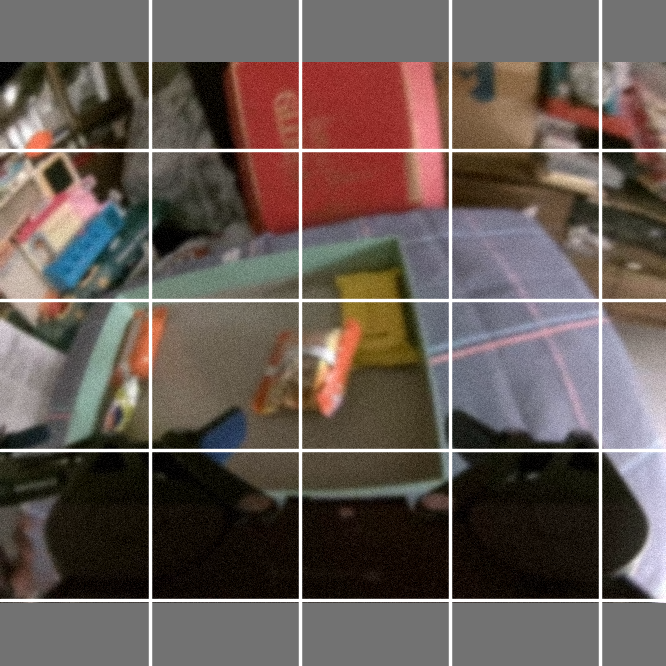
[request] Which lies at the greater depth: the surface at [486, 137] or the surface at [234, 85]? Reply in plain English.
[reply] When the surface at [486, 137] and the surface at [234, 85] are compared by camera distance, the farther is the surface at [486, 137].
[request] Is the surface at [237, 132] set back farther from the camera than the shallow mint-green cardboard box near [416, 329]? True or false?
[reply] true
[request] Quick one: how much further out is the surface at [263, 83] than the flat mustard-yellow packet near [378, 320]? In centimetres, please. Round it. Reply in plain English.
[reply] The camera's distance to the surface at [263, 83] is greater than its distance to the flat mustard-yellow packet near [378, 320] by 7 centimeters.
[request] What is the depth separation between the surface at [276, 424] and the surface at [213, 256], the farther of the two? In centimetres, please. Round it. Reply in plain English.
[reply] How much farther the surface at [213, 256] is than the surface at [276, 424] from the camera: 17 centimeters.
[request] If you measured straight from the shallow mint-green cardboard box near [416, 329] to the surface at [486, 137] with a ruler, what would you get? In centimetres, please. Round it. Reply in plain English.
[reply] From the shallow mint-green cardboard box near [416, 329] to the surface at [486, 137] it is 46 centimeters.
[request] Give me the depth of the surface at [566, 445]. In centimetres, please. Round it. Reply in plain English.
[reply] Measured from the camera, the surface at [566, 445] is 6 centimeters away.
